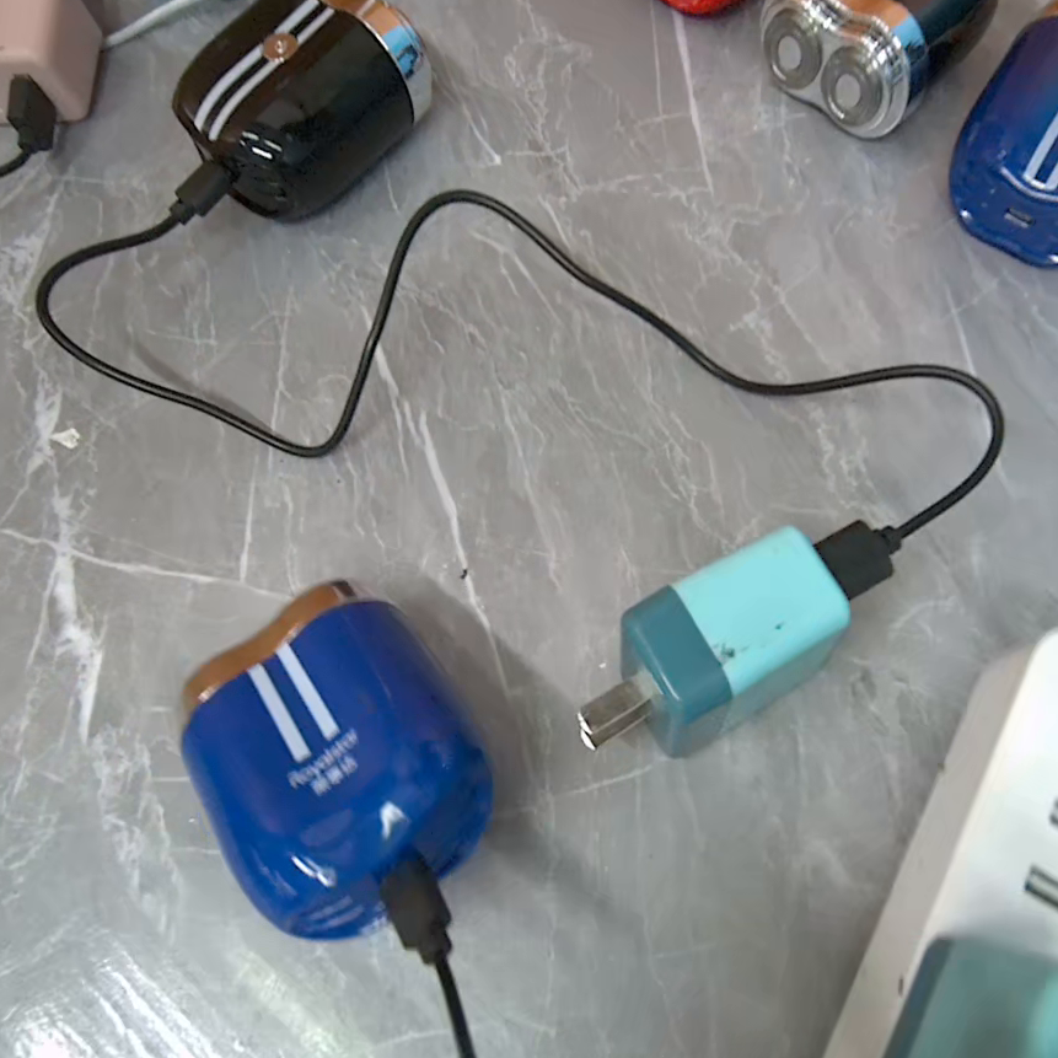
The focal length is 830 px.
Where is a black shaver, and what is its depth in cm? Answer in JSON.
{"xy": [304, 94], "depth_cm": 23.8}
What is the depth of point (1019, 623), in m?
0.216
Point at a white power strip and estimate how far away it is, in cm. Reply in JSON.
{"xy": [1041, 857], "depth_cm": 16.2}
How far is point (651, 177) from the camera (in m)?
0.266
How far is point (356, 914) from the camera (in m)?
0.165
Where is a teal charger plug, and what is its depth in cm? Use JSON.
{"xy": [739, 630], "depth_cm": 17.2}
